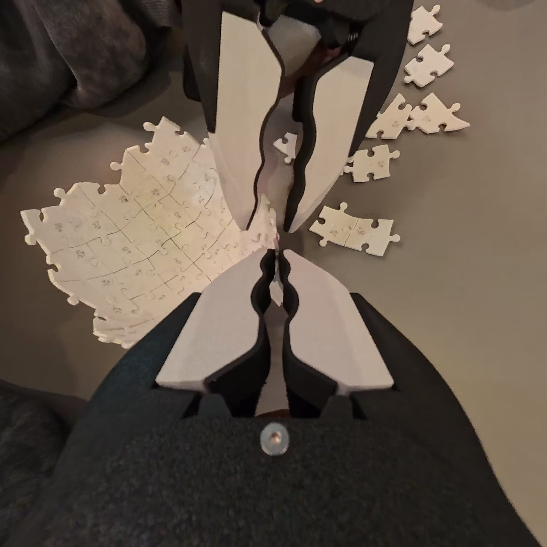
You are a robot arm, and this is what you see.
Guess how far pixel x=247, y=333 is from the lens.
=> ~0.078 m.
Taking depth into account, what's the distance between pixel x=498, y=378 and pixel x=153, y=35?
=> ~0.403 m.
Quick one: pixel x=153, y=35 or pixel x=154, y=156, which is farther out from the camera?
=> Pixel x=153, y=35.
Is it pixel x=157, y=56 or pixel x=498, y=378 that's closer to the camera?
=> Pixel x=498, y=378.
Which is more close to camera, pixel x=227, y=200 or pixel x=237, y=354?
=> Pixel x=237, y=354.
